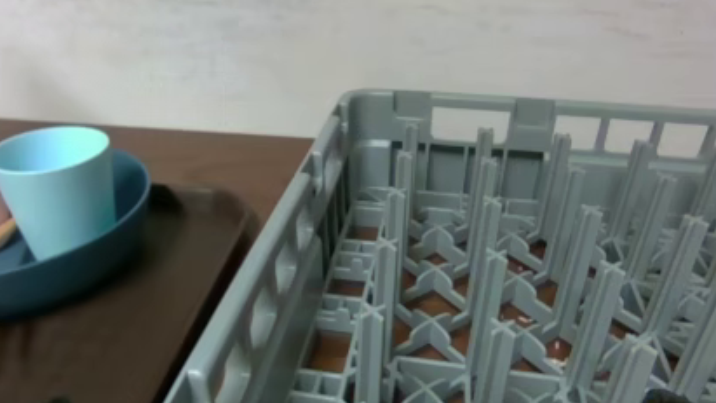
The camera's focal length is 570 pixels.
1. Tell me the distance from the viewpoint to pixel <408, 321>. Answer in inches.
13.6 inches.
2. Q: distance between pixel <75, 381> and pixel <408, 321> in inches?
7.7 inches.
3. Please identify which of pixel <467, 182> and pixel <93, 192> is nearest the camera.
Pixel <93, 192>.
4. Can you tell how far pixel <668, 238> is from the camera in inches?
16.5 inches.
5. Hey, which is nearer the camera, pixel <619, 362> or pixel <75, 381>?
Pixel <619, 362>.
